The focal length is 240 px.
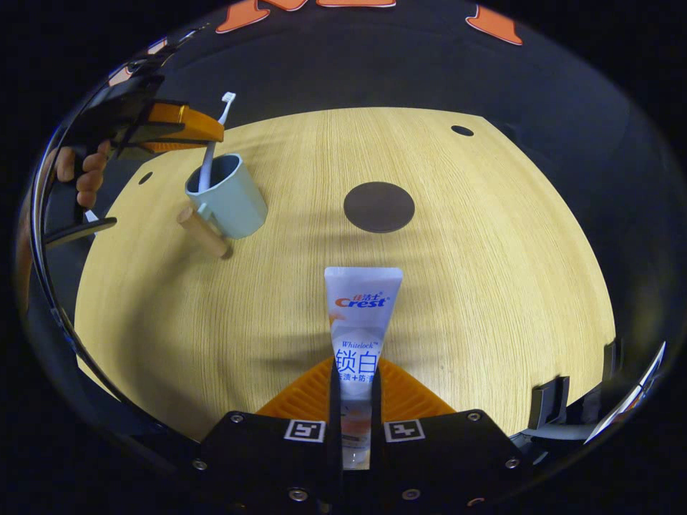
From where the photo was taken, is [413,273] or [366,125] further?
[366,125]

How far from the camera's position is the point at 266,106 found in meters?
0.452

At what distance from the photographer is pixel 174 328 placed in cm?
23.4

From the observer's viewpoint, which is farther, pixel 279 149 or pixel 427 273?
pixel 279 149

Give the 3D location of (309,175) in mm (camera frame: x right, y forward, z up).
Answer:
(-55, 343, 149)

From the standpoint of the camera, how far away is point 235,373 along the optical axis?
0.197 m

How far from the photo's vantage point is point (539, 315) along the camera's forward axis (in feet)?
0.645

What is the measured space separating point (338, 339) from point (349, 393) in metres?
0.041

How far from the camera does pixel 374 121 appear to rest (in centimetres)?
43.5

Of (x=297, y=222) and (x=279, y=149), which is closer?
(x=297, y=222)

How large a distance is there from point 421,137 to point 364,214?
27.3 cm

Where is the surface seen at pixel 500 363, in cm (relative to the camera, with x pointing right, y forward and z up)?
(16.8, 17.7, -12.8)

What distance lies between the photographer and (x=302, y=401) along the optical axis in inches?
3.51

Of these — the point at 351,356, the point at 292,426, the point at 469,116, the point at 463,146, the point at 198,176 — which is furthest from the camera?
the point at 469,116

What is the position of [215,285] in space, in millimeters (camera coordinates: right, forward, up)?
(-164, 257, -38)

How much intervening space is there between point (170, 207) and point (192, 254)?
18.5 cm

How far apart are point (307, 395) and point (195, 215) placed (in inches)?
8.05

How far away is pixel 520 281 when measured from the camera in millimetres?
225

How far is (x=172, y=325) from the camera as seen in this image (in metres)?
0.237

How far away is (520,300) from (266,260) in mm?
316

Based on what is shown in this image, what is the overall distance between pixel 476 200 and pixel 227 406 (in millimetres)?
456

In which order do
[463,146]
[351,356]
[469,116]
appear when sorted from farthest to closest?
[469,116]
[463,146]
[351,356]

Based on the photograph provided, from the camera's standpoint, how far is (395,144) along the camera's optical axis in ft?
1.247
